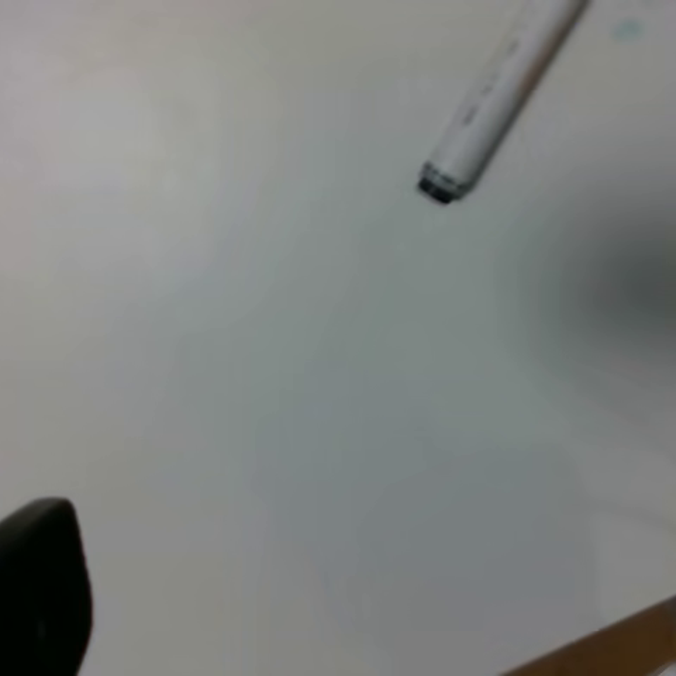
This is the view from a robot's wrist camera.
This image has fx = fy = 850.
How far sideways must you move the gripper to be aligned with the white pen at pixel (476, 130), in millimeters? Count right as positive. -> +22
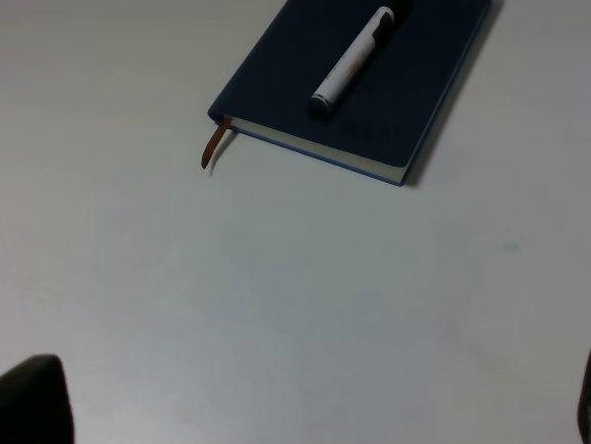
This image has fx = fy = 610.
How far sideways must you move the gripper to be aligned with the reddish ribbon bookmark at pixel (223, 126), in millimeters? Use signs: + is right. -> -56
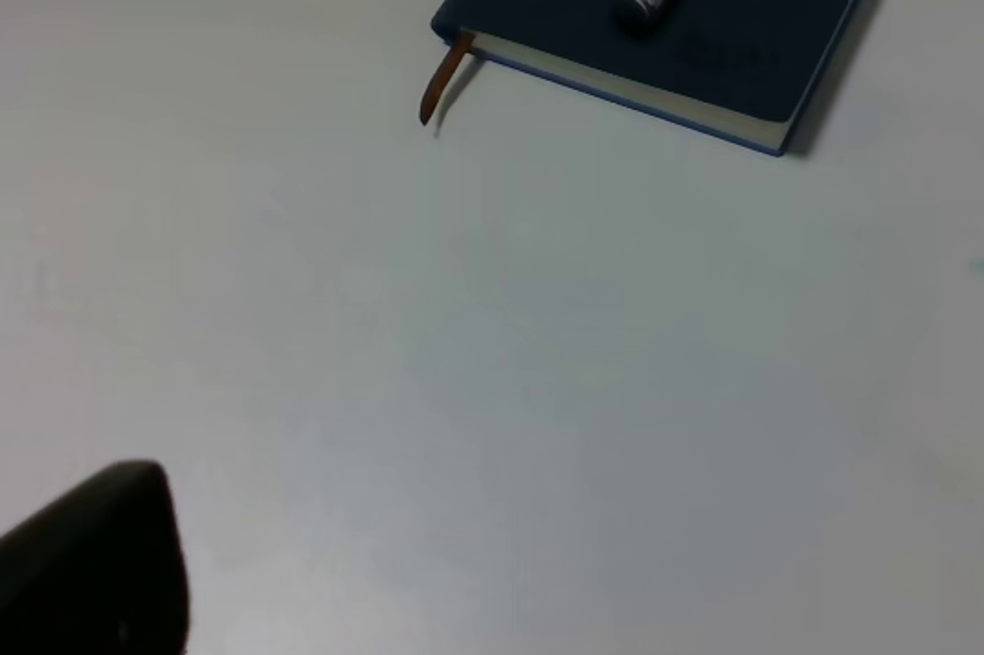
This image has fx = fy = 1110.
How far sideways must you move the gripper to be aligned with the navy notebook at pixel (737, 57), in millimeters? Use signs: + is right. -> +51
